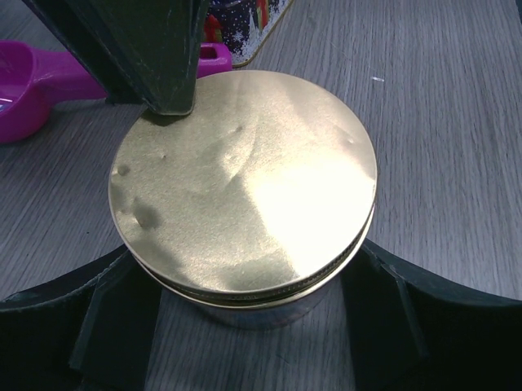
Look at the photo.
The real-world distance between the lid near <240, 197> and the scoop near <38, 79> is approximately 6.2 inches.
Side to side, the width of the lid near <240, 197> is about 3.0 inches.
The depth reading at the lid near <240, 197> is 3.5 inches.
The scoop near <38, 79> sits 6.9 inches from the camera.
